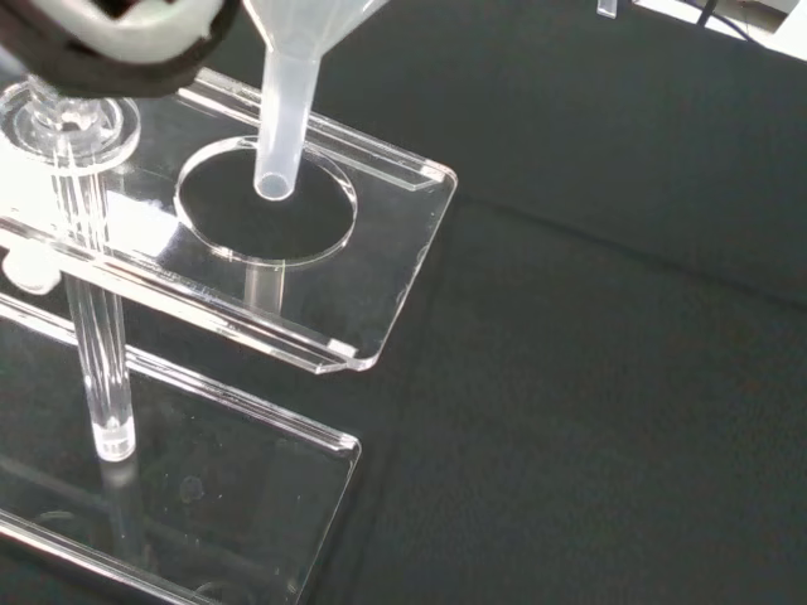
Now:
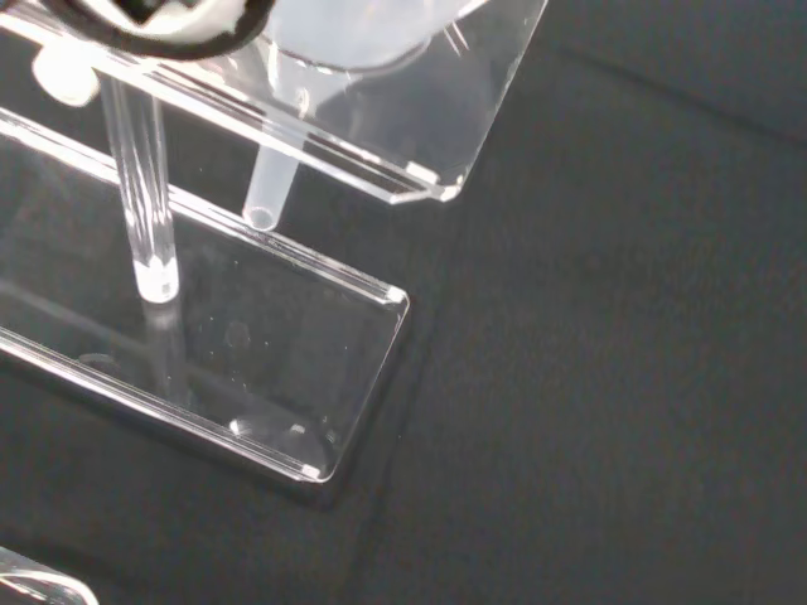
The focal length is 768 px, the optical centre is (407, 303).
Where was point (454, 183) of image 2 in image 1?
[369, 356]
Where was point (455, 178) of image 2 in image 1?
[370, 351]
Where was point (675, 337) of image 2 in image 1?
[617, 471]
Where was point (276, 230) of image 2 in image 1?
[233, 384]
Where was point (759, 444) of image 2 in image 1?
[706, 575]
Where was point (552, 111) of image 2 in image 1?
[491, 261]
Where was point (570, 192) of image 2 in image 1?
[511, 335]
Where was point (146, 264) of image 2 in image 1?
[104, 424]
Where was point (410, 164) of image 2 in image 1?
[332, 341]
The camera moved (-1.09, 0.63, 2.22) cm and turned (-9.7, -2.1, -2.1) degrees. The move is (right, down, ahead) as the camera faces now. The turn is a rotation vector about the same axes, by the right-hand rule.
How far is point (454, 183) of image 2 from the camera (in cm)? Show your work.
In image 1: (369, 356)
Lens distortion: small
With the camera's turn undone = (369, 356) rotated by (9.7, 2.1, 2.1) degrees = (398, 225)
Parallax in x = 398 − 454 = -56 px
Pixels from centre = 398 − 407 = -9 px
Depth = (focal length × move right − pixels from centre × move ahead) ÷ parallax = (768 × (-1.09) − (-9) × 2.22) ÷ (-56) = (-837.12 − (-19.98)) ÷ (-56) = -817.14 ÷ (-56) = 14.6 cm
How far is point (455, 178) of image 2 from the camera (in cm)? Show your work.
In image 1: (370, 351)
Lens distortion: small
With the camera's turn undone = (370, 351) rotated by (9.7, 2.1, 2.1) degrees = (399, 220)
Parallax in x = 399 − 455 = -56 px
Pixels from centre = 399 − 407 = -8 px
Depth = (focal length × move right − pixels from centre × move ahead) ÷ parallax = (768 × (-1.09) − (-8) × 2.22) ÷ (-56) = (-837.12 − (-17.76)) ÷ (-56) = -819.36 ÷ (-56) = 14.6 cm
